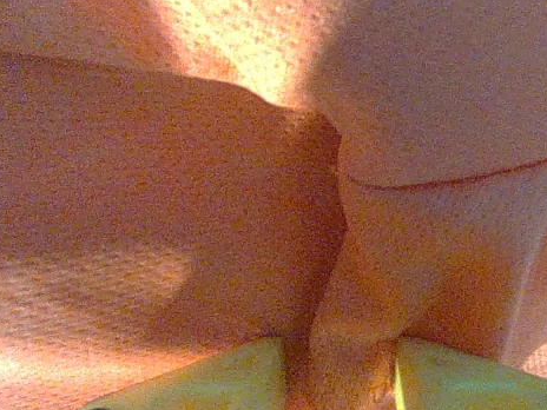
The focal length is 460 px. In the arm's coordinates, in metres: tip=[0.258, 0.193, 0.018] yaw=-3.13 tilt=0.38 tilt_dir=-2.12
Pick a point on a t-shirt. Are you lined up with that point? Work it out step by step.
T-shirt: at (362, 339)
Spot straight below the gripper: (341, 362)
Error right in the picture: about 0.003 m
Error up in the picture: about 0.008 m
Picture right, in the arm's axes = (cos(yaw), sin(yaw)) = (cos(-3.13), sin(-3.13)) = (-1.000, -0.012)
Picture up, in the arm's axes = (-sin(yaw), cos(yaw)) = (0.012, -1.000)
Move = error right * picture right + error up * picture up = 0.003 * (-1.000, -0.012) + 0.008 * (0.012, -1.000) = (-0.003, -0.008) m
New position = tip + move = (0.258, 0.193) + (-0.003, -0.008) = (0.255, 0.185) m
Distance to move = sqrt((-0.003)^2 + (-0.008)^2) = 0.009 m
Lined up (within 0.02 m)? 0.009 < 0.02, so yes
